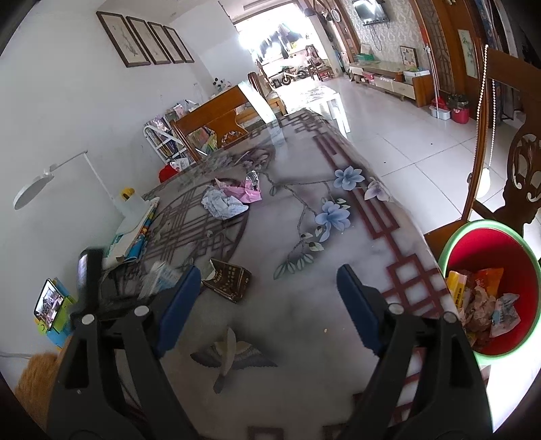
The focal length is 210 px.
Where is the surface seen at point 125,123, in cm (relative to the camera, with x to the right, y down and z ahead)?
(-85.1, -53.1, 93.8)

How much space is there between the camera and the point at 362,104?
2281mm

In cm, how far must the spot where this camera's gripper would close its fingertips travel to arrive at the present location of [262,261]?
17.5

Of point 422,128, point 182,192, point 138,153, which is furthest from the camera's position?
point 422,128

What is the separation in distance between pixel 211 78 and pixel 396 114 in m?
2.935

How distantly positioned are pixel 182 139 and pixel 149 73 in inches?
46.80

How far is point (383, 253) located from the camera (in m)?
0.219

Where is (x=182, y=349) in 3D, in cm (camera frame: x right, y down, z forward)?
(-12.9, 20.5, 24.1)

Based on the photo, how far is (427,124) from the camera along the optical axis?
4.689 ft

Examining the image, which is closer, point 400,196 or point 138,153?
point 138,153

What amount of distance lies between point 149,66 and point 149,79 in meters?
0.207

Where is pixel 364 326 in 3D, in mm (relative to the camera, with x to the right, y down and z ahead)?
(41, 48, 72)

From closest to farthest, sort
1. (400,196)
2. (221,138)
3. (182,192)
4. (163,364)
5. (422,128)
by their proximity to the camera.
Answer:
1. (163,364)
2. (182,192)
3. (221,138)
4. (400,196)
5. (422,128)

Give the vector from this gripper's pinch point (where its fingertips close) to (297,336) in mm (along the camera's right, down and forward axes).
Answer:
(31, 100, 71)

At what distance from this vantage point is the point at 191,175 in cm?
72.2

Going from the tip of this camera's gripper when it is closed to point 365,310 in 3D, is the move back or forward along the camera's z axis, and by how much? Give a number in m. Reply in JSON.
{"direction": "back", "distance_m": 0.055}

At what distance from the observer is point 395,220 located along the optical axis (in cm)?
23.9

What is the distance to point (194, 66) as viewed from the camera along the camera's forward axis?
2391 millimetres

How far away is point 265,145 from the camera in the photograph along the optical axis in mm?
602

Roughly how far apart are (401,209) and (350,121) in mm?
2211

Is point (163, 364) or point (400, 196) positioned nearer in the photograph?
point (163, 364)

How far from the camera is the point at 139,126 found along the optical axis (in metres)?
1.056

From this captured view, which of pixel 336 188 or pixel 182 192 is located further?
pixel 182 192

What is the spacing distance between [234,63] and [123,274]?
3.687 metres

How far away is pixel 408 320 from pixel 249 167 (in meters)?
0.517

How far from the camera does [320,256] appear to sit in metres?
0.262

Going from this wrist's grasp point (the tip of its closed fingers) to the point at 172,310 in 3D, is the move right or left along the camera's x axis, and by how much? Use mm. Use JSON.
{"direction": "left", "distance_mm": 42}
